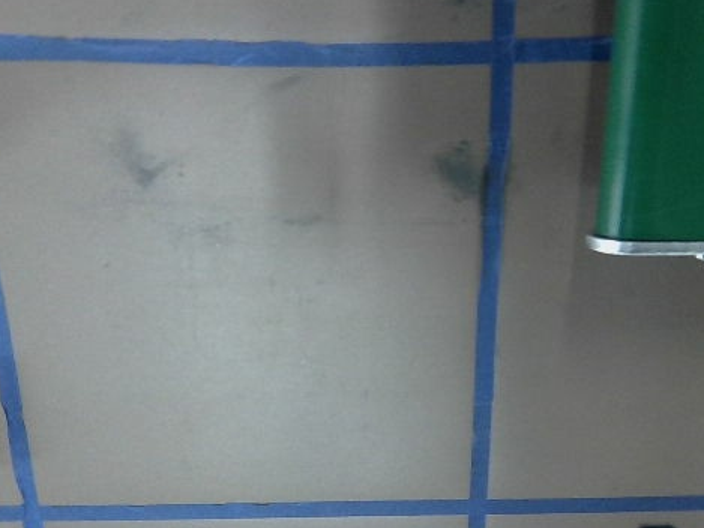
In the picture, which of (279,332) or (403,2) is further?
(279,332)

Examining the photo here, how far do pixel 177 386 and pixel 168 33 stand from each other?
0.17m

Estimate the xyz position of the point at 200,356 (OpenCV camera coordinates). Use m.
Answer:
(-0.076, 0.047, 0.350)

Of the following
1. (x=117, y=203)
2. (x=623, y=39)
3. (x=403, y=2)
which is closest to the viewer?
(x=623, y=39)

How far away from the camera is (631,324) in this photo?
1.146ft

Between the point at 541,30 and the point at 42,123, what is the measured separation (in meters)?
0.23

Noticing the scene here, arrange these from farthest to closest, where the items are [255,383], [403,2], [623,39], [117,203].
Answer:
[255,383] > [117,203] > [403,2] > [623,39]

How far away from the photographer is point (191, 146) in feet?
1.06

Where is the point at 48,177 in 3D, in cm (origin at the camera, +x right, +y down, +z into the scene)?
(-14.0, -4.0, 32.6)

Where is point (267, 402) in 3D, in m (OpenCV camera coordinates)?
(-0.044, 0.072, 0.358)

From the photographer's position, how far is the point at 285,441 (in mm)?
364

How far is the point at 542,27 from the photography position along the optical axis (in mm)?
310

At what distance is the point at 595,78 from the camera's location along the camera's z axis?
12.45 inches

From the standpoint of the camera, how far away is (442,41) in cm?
31.2

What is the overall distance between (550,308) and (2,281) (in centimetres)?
26.9

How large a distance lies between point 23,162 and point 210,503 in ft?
0.65

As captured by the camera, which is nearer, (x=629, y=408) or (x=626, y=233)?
(x=626, y=233)

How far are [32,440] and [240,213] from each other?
16.5cm

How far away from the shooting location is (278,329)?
347 millimetres

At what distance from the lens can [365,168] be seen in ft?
1.07

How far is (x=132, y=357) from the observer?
350mm

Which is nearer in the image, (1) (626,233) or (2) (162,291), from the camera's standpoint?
(1) (626,233)

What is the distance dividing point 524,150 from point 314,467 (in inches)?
7.69
